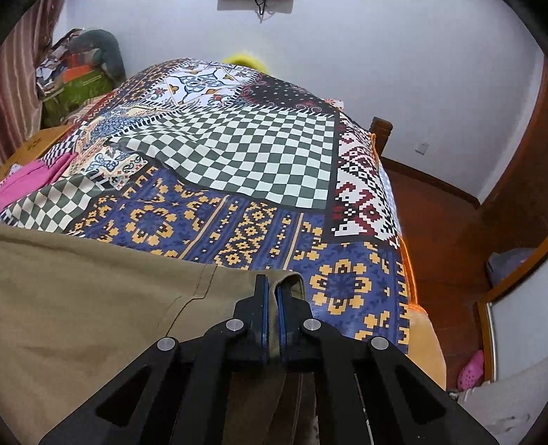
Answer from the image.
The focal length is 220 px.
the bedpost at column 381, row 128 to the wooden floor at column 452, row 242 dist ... 99.2 centimetres
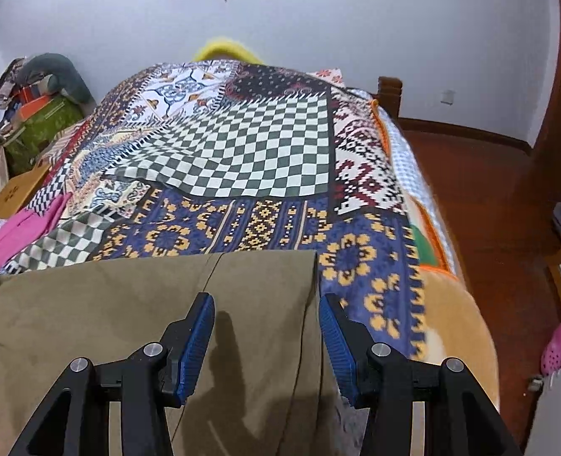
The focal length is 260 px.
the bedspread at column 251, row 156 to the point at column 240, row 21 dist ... 113.1 centimetres
